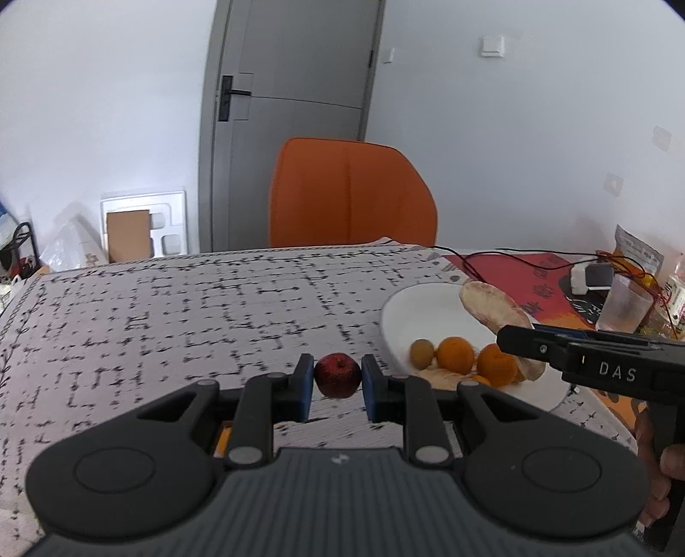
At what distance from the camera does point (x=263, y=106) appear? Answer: Around 138.3cm
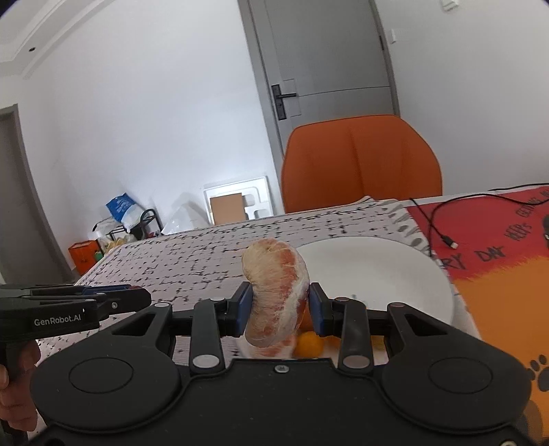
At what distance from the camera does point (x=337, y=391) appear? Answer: Around 4.7cm
